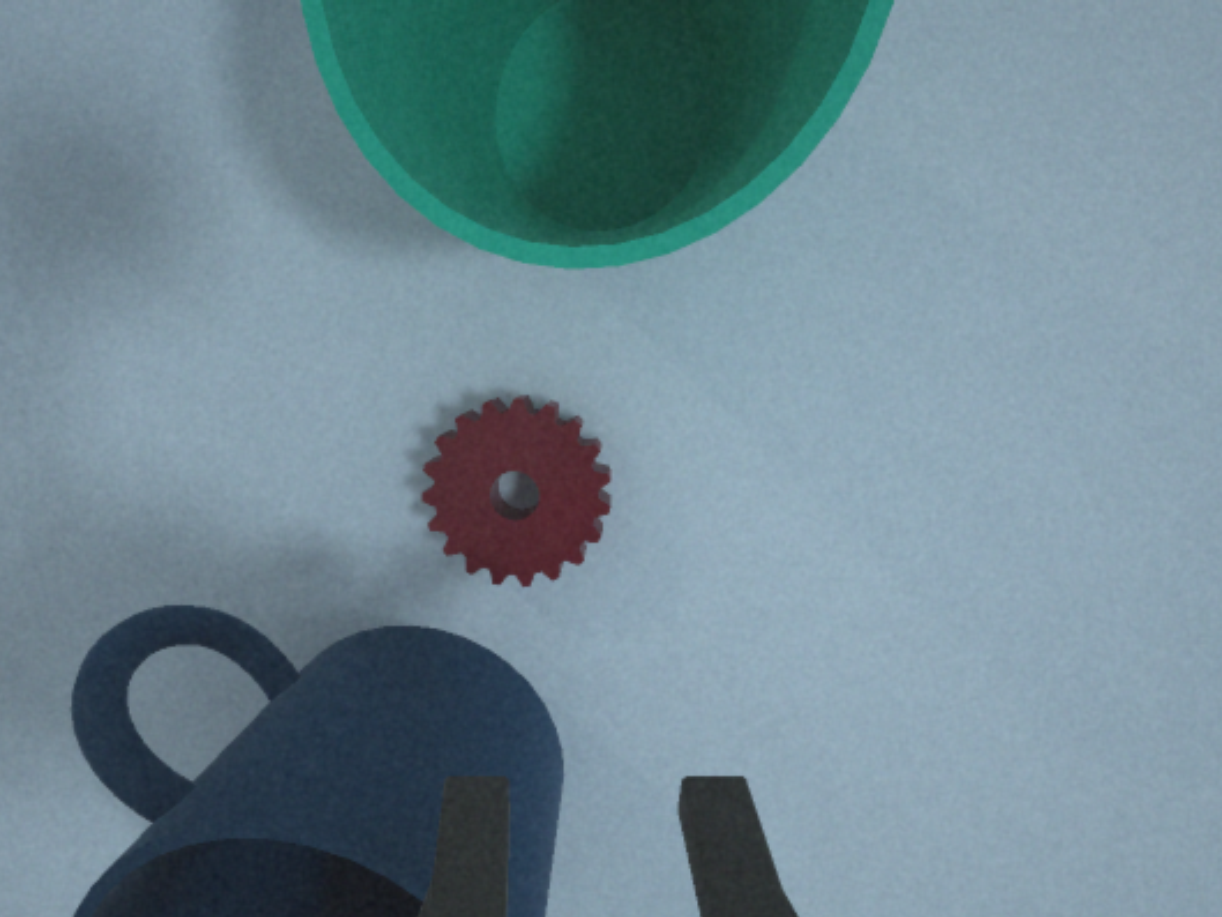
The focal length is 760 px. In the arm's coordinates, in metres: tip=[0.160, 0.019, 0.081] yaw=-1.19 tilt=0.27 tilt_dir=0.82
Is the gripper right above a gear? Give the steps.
Gear: pixel (507, 525)
Where the gripper would land: (606, 592)
Offset right in the image ≈ -0.025 m
Offset up in the image ≈ 0.021 m
Image right, in the arm's axes = (cos(yaw), sin(yaw)) = (cos(-1.19), sin(-1.19)) = (0.372, -0.928)
Image up, in the arm's axes = (-sin(yaw), cos(yaw)) = (0.928, 0.372)
Move = offset right * image right + offset up * image up = -0.025 * (0.372, -0.928) + 0.021 * (0.928, 0.372) = (0.010, 0.031) m
Goal = tip + move = (0.160, 0.019) + (0.010, 0.031) = (0.170, 0.050) m
Distance to move = sqrt(0.010^2 + 0.031^2) = 0.033 m
Lined up (within 0.02 m)? 0.033 >= 0.02, so no
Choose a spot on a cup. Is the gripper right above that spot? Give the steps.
Cup: pixel (590, 112)
Where the gripper would land: (606, 592)
Offset right in the image ≈ -0.007 m
Offset up in the image ≈ 0.116 m
Image right, in the arm's axes = (cos(yaw), sin(yaw)) = (cos(-1.19), sin(-1.19)) = (0.372, -0.928)
Image up, in the arm's axes = (-sin(yaw), cos(yaw)) = (0.928, 0.372)
Move = offset right * image right + offset up * image up = -0.007 * (0.372, -0.928) + 0.116 * (0.928, 0.372) = (0.105, 0.050) m
Goal = tip + move = (0.160, 0.019) + (0.105, 0.050) = (0.265, 0.069) m
Distance to move = sqrt(0.105^2 + 0.050^2) = 0.116 m
Lined up (within 0.02 m)? 0.116 >= 0.02, so no
